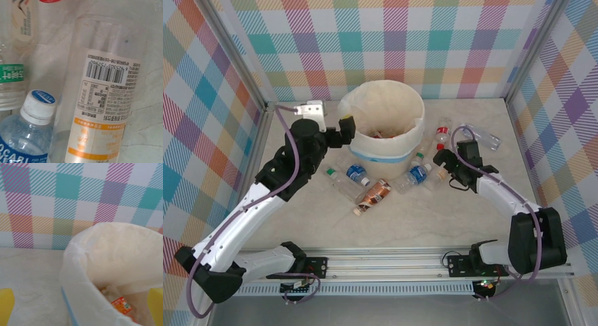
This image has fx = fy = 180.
Operator: Is the white-capped bottle near x=15, y=148 to the gripper's left or to its right?
Robot: Left.
Operator: How far does the barcode near x=107, y=73 sit to either side of the jaws in millimetres? A rough figure will do.
Robot: Right by 21 mm.
Operator: What distance along the pointing axis separates the jaws from the barcode near x=107, y=73 in millimetres? A rough figure will do.
Robot: Approximately 36 mm.
Operator: Would the white-capped bottle near x=15, y=148 remain out ahead of the end effector after it moves 70 mm forward?
Robot: Nope.
